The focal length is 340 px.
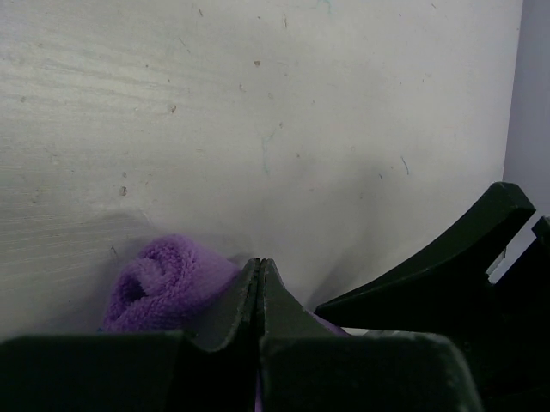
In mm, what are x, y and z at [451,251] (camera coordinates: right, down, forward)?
(82, 21, 160)

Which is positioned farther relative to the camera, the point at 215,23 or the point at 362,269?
the point at 362,269

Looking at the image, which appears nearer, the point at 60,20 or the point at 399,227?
the point at 60,20

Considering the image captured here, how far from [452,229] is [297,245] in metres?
0.082

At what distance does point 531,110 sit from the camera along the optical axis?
60.7cm

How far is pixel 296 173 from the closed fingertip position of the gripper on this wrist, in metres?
0.059

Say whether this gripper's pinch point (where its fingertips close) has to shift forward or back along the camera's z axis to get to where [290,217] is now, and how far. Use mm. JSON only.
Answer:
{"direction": "forward", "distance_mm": 38}

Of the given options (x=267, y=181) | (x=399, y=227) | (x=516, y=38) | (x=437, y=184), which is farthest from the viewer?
(x=516, y=38)

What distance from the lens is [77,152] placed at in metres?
0.105

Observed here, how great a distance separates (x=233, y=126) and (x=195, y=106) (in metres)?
0.021

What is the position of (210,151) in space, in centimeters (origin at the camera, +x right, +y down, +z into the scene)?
(-3.0, -2.4, 14.2)

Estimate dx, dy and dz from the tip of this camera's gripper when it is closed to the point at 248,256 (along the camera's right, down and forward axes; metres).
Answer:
(-0.008, -0.001, 0.018)

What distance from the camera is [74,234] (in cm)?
10.8

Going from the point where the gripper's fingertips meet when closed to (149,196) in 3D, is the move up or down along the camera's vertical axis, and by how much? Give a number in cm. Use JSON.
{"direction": "up", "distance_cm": 2.9}

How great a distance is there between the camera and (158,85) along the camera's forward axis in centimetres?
12.2

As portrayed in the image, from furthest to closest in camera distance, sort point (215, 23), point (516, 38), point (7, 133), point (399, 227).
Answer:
point (516, 38), point (399, 227), point (215, 23), point (7, 133)

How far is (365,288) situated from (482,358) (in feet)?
0.206

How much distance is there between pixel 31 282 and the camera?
3.96 inches

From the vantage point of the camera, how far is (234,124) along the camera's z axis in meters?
0.150

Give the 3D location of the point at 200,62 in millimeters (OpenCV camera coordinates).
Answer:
(-32, -59, 133)

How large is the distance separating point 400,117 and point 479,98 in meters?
0.239

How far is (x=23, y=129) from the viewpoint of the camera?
0.311ft

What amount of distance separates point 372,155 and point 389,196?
47mm

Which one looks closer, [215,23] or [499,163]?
[215,23]

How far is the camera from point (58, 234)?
104mm

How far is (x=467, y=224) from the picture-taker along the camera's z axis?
0.161 metres

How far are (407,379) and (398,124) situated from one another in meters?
0.266
